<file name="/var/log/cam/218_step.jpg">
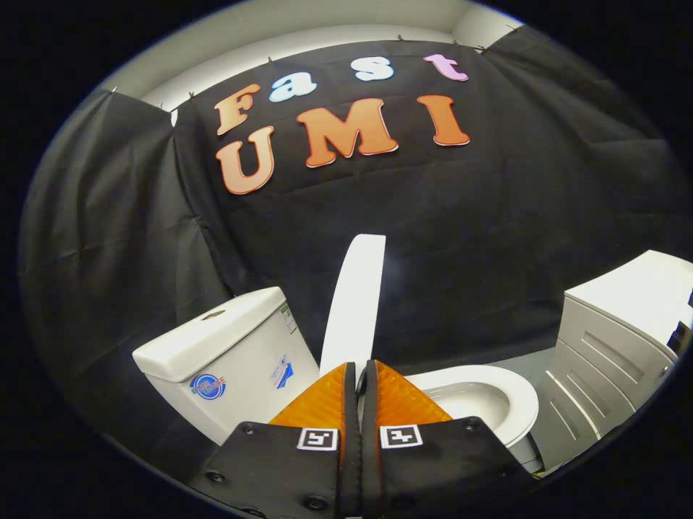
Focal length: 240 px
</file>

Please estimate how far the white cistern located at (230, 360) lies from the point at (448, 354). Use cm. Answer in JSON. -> {"result_cm": 113.6}
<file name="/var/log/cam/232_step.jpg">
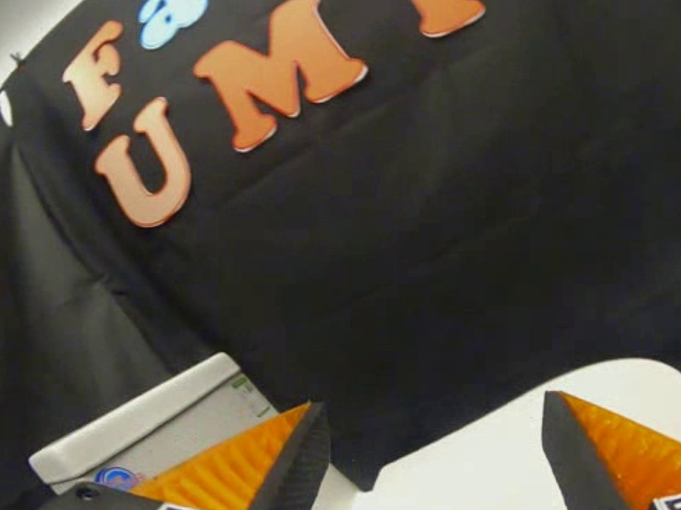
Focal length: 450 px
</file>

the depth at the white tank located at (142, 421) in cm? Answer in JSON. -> {"result_cm": 45.0}
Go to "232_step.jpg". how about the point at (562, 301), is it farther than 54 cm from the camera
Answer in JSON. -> {"result": true}
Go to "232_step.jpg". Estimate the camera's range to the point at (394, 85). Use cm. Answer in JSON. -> {"result_cm": 99.9}
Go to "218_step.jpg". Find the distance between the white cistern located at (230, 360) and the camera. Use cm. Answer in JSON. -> {"result_cm": 30.1}
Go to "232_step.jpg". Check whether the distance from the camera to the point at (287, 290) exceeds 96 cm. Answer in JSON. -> {"result": true}
